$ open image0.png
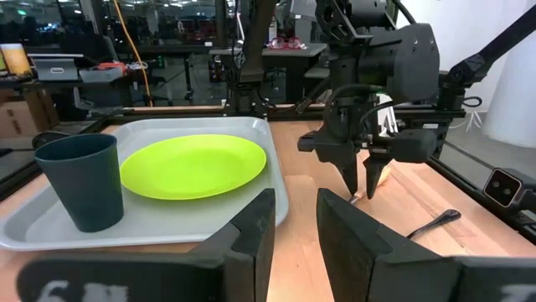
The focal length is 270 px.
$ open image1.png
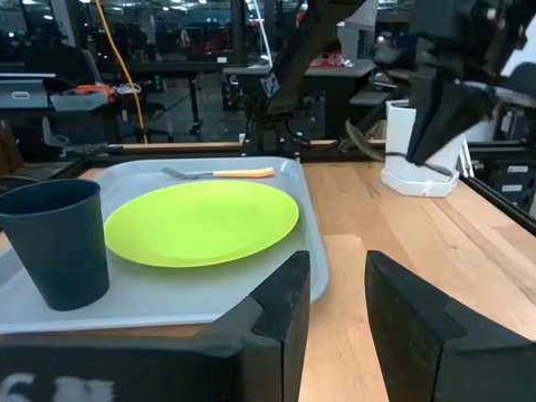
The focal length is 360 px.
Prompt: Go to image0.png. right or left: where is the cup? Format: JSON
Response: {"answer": "left"}

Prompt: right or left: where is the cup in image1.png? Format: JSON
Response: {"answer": "left"}

